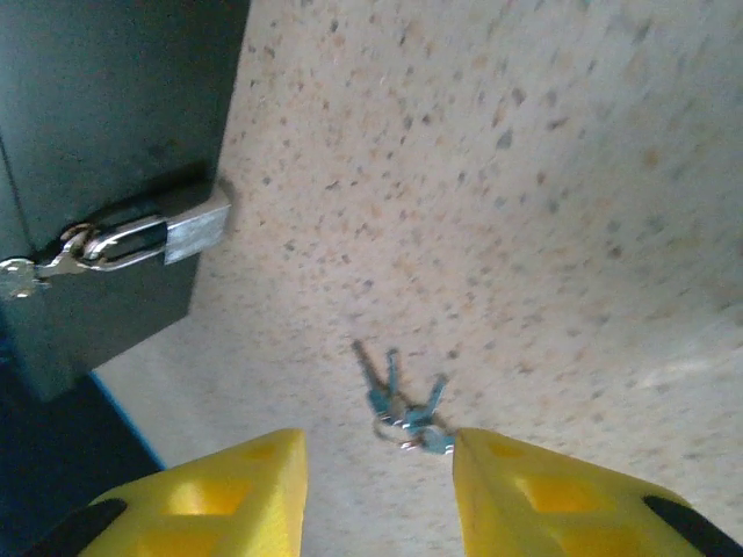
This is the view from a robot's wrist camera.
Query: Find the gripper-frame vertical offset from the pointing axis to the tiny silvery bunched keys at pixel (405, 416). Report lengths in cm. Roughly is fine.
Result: 5 centimeters down
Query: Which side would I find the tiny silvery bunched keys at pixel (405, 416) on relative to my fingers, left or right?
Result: Right
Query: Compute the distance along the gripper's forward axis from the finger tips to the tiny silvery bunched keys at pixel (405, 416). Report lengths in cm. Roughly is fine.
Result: Roughly 7 centimeters
